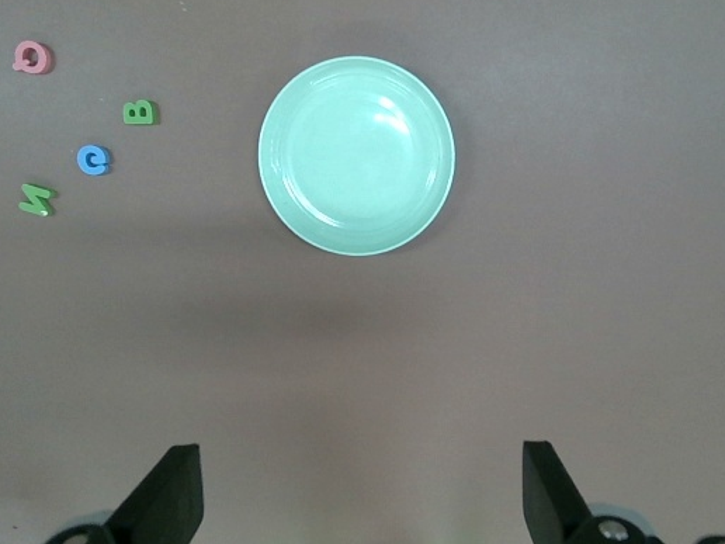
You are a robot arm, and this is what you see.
Input: Work out how far the point at column 346, row 85 is from the camera's viewpoint. I need it in centimeters. Tell me briefly.
Output: Looks like 54.8 centimeters.
Input: What's the distance between the point at column 184, row 132 and the point at column 668, row 190? I need it in centimeters. Tell me briefly.
Output: Close to 51.2 centimeters.
Input: Depth estimate for the point at column 668, row 190, please. I need it in centimeters. Tell me briefly.
Output: 54.3 centimeters.
Input: How far does the camera sit from the point at column 184, row 132? I need it in centimeters. Answer in a sentence.
Output: It's roughly 58.2 centimeters from the lens.
Input: Based on this photo, what's the distance between the point at column 346, row 85 and the point at column 381, row 55? I need it in centimeters. Tell me briefly.
Output: Looks like 4.6 centimeters.
Input: How far is the point at column 2, row 106 from where the picture was taken? I need it in centimeters. Tell me briefly.
Output: 59.5 centimeters.
Input: Say how far the point at column 488, row 82 is from the point at column 2, row 106. I need it in centimeters. Tell me briefly.
Output: About 51.5 centimeters apart.
